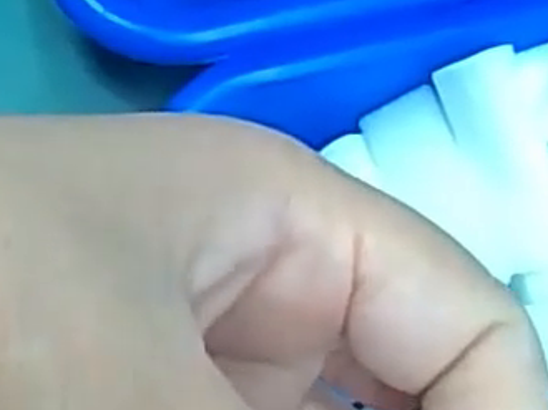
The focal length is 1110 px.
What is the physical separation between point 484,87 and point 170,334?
4.71 inches

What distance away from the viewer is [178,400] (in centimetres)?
12.5

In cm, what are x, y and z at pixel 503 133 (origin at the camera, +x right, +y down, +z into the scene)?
(4.7, -1.5, 23.2)

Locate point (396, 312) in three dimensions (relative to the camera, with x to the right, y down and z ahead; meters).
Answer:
(0.017, 0.015, 0.159)

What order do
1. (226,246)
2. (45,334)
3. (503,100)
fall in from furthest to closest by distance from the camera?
1. (503,100)
2. (226,246)
3. (45,334)

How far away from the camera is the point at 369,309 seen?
0.522 ft

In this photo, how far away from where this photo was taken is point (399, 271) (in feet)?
0.52

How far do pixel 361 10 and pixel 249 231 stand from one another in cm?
10.4

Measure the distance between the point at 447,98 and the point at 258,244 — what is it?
9.5 cm

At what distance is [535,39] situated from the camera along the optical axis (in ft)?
0.80

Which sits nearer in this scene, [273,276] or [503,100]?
[273,276]

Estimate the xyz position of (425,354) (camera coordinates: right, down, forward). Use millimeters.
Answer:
(21, 21, 161)

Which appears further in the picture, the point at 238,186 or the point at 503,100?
the point at 503,100

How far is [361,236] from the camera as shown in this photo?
157 millimetres

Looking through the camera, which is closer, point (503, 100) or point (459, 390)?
point (459, 390)

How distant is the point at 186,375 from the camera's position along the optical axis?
5.00 inches

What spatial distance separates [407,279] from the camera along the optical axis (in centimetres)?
15.8

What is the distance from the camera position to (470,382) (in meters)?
0.16

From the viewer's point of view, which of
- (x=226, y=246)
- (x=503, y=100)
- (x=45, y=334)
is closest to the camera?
(x=45, y=334)

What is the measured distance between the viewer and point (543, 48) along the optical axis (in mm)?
243

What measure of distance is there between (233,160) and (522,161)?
0.10 metres
